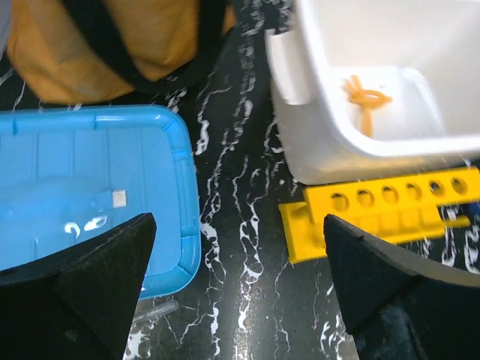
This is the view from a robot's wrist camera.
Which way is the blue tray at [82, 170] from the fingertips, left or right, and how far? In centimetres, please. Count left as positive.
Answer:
19.6
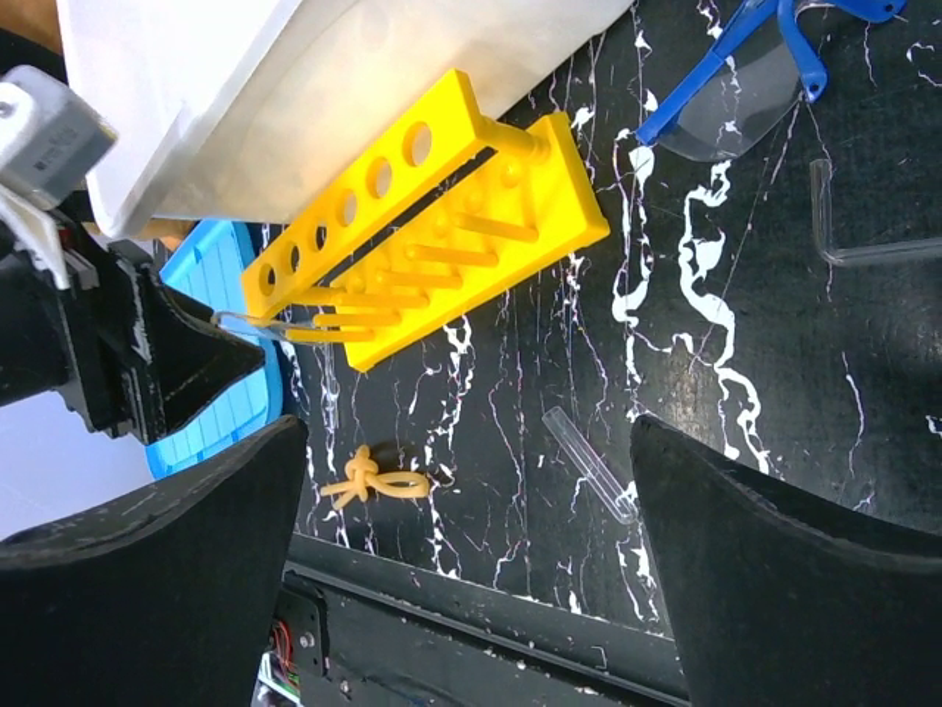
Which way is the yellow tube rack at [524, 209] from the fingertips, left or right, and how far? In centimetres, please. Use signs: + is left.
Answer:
-3.0
